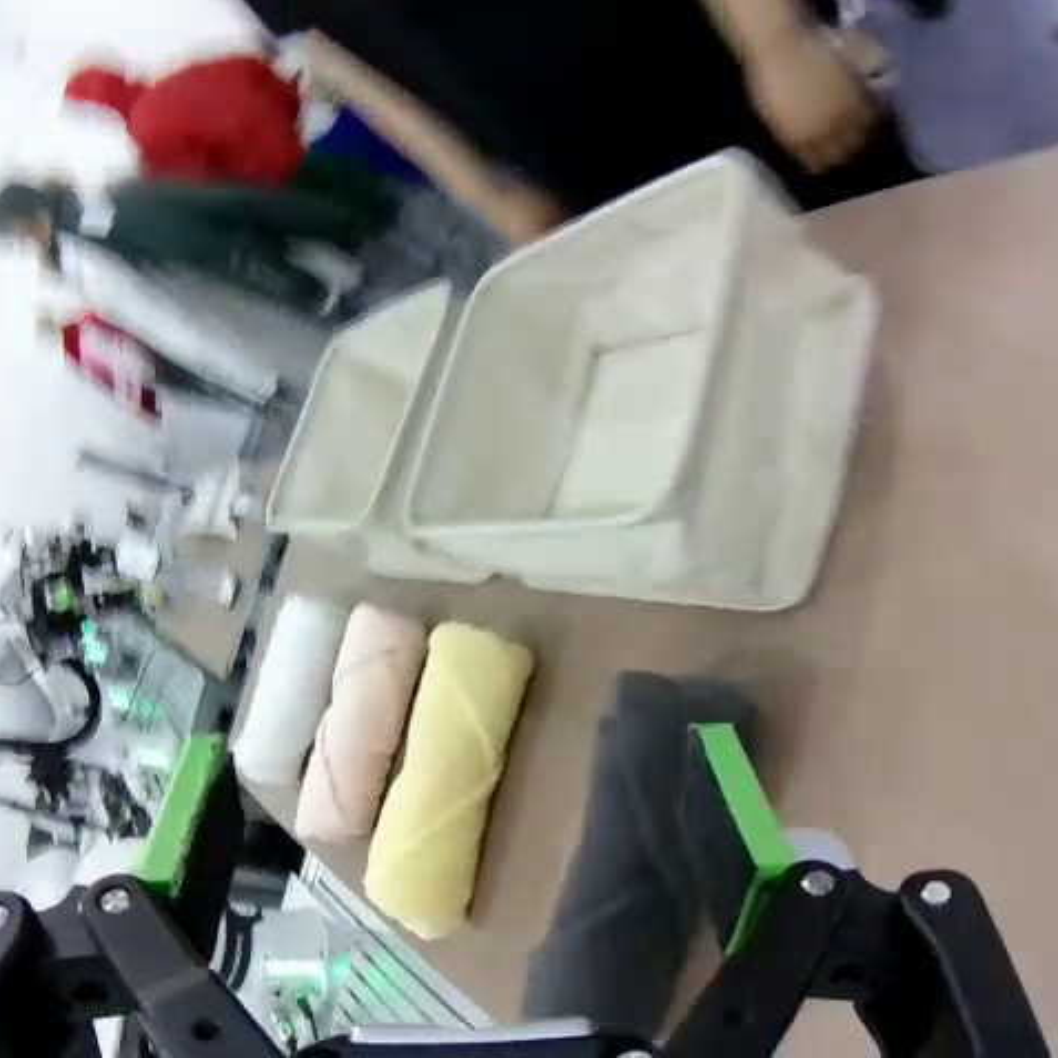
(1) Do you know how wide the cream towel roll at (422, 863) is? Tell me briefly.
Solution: I'd put it at 2.7 inches.
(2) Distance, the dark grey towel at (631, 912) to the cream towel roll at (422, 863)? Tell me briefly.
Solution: About 8.4 inches.
